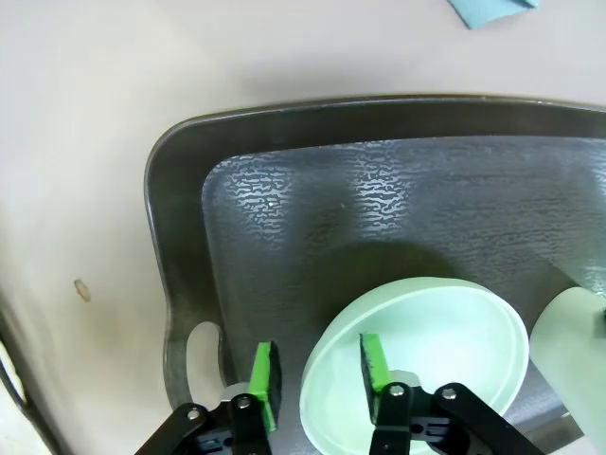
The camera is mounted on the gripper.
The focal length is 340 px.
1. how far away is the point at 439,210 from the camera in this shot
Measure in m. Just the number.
0.178
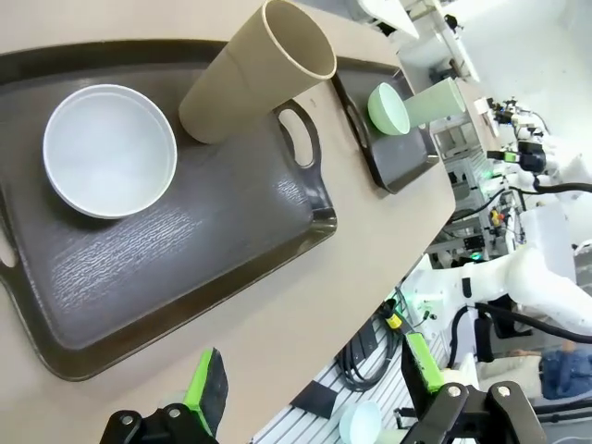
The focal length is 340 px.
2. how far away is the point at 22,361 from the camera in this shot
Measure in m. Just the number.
0.186
